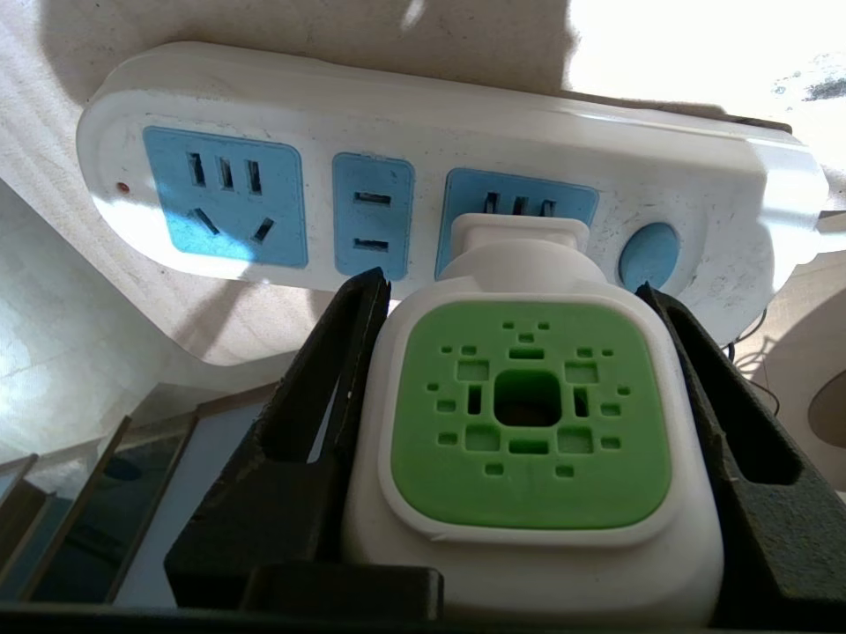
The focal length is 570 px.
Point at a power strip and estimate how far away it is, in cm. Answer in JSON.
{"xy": [285, 170], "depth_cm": 13.8}
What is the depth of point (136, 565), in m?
1.32
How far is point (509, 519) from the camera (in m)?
0.07
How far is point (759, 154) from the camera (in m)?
0.14
